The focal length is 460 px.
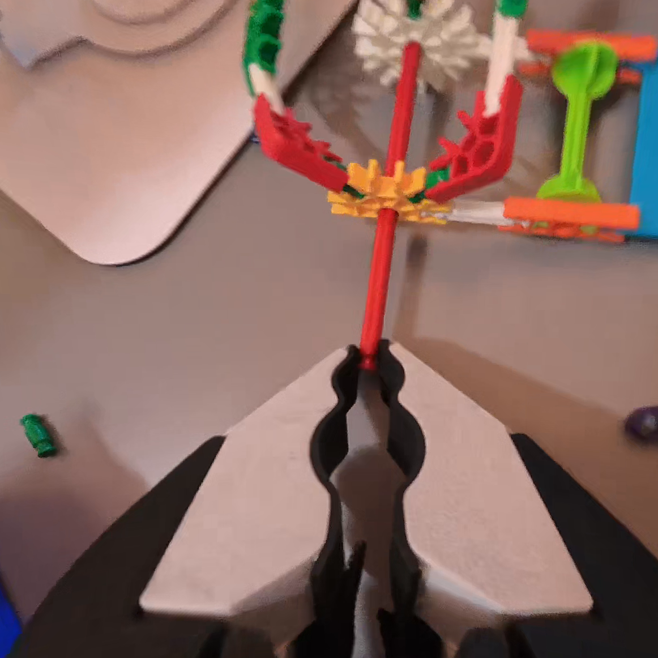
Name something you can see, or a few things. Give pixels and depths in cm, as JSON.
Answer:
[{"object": "small green connector", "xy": [38, 435], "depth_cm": 17.5}, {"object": "red rod", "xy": [383, 270], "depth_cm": 14.5}, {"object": "lime green spool", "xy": [576, 116], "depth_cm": 14.5}]

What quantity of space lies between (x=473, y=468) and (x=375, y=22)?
0.469 ft

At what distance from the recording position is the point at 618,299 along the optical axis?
0.450ft

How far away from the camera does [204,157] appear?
7.58 inches

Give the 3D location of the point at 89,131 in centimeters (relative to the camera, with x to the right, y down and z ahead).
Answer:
(-9.5, -7.7, 21.2)

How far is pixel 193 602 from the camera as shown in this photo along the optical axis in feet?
0.20

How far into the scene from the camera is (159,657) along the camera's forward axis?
5.4cm

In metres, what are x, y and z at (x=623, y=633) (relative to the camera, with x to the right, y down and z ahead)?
(0.039, 0.040, 0.051)

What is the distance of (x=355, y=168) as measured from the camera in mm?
135

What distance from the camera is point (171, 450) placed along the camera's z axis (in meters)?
0.17

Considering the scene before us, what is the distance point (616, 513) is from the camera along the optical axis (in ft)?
0.39

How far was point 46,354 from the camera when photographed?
19.2cm
